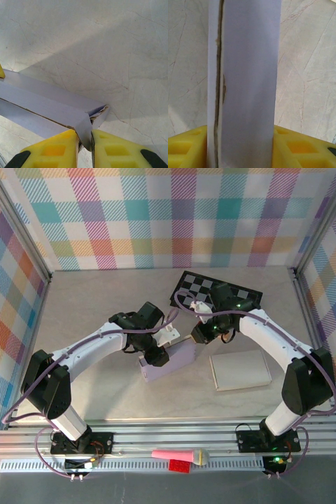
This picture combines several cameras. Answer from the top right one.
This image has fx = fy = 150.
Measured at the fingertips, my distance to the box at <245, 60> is 5.1 centimetres.
